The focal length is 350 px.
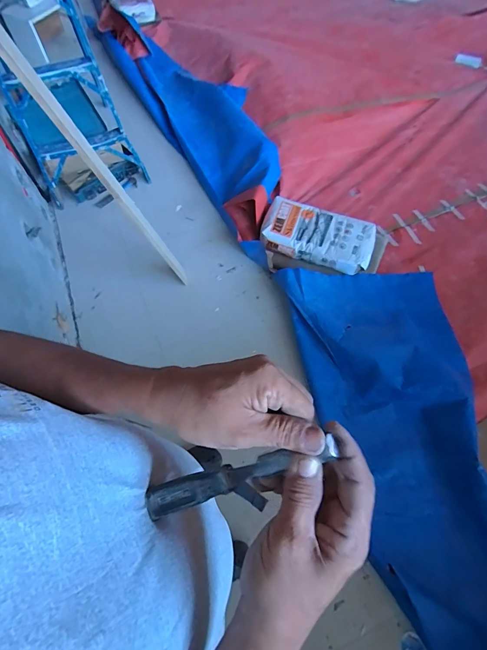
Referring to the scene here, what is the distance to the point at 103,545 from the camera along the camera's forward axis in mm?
232

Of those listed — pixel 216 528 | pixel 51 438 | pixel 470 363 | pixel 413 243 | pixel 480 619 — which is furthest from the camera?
pixel 413 243

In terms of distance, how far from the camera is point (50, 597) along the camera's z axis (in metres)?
0.182

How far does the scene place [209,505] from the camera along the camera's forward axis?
1.230 feet

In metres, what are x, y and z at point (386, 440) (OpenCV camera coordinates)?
(0.542, 0.437, 1.319)

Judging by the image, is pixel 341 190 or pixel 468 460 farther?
pixel 341 190

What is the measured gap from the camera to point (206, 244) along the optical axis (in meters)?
1.781

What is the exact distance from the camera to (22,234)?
1404 mm

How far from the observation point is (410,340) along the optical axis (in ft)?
4.793

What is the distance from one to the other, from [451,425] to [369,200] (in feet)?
4.007

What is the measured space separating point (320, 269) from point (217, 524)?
144.7 centimetres

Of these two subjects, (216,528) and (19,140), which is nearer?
(216,528)

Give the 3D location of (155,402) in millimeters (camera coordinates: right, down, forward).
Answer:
(-69, 61, 272)

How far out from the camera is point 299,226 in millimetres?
1668

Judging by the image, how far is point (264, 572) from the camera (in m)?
0.236

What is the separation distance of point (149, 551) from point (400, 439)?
1256 millimetres

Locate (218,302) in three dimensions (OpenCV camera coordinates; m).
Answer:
(-0.118, -0.106, 1.649)

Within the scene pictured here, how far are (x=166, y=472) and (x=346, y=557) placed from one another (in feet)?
0.599

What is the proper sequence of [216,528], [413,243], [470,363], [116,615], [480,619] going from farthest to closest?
[413,243]
[470,363]
[480,619]
[216,528]
[116,615]

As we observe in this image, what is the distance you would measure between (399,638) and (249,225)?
5.402 ft

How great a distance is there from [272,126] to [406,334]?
53.70 inches

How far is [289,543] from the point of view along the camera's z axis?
0.772ft
